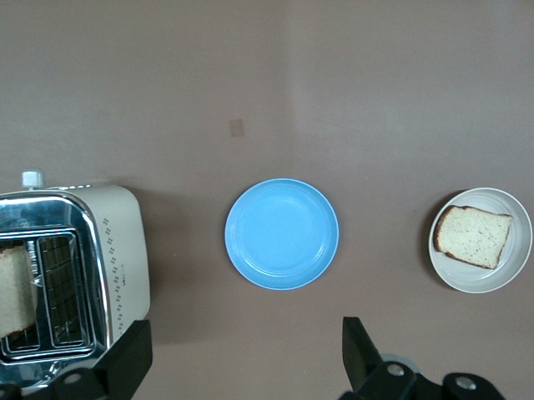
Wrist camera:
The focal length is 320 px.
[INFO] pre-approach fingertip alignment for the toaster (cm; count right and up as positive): -22, 1
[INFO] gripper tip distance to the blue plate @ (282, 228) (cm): 42
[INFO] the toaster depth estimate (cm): 39
